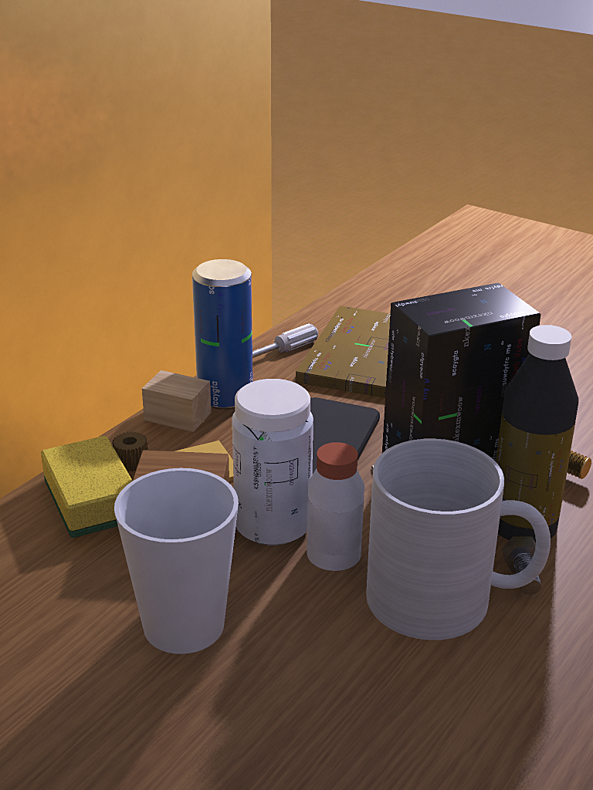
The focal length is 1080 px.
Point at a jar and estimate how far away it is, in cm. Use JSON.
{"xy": [272, 460], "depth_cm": 80.0}
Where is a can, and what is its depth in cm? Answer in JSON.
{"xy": [223, 328], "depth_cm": 97.2}
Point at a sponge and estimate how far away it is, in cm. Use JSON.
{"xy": [85, 484], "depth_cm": 86.3}
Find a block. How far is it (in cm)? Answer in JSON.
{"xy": [177, 400], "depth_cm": 97.7}
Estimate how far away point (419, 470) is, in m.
0.790
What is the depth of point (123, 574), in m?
0.818
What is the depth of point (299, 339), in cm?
111.6
